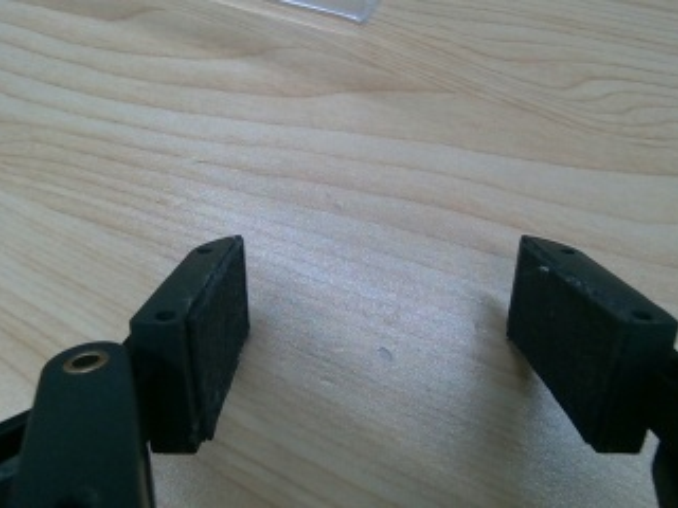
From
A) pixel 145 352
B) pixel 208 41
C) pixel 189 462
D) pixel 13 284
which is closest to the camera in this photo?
pixel 145 352

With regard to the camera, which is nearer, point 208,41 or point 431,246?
point 431,246

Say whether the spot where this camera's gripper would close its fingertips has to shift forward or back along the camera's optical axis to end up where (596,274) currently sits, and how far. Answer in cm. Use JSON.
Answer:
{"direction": "back", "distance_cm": 3.6}

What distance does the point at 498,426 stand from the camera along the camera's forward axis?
0.10m

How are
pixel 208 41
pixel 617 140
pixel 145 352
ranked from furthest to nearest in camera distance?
pixel 208 41 → pixel 617 140 → pixel 145 352

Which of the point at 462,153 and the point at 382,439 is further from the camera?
the point at 462,153

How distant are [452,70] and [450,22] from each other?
0.083 feet

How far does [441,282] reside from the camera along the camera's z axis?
117mm

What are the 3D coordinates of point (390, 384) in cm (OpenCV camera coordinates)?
(1.2, 3.0, 10.5)

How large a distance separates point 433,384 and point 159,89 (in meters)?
0.12

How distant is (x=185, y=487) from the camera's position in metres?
0.10

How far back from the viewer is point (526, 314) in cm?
8.7

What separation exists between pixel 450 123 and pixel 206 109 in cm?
7.6

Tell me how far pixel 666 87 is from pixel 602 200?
5.5 centimetres

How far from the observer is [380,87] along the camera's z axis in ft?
0.49

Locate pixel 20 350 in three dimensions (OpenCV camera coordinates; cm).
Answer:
(-7.6, 2.3, 11.0)

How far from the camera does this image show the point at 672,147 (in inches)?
5.42

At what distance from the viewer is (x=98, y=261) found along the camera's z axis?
0.12 m

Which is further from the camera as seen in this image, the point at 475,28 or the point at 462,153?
the point at 475,28

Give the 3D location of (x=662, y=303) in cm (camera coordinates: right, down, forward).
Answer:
(8.1, 1.3, 11.4)

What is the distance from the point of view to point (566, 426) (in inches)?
3.93

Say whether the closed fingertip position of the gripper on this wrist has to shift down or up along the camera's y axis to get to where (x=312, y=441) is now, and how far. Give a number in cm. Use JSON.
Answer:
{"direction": "down", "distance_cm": 3.4}

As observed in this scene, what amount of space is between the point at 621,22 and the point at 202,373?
186 mm

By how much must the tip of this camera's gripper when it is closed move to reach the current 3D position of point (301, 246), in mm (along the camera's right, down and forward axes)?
(-19, -8, 10)

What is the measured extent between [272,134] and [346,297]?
0.190 feet

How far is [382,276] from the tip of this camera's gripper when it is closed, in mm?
6

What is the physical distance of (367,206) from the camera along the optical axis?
5.04 inches
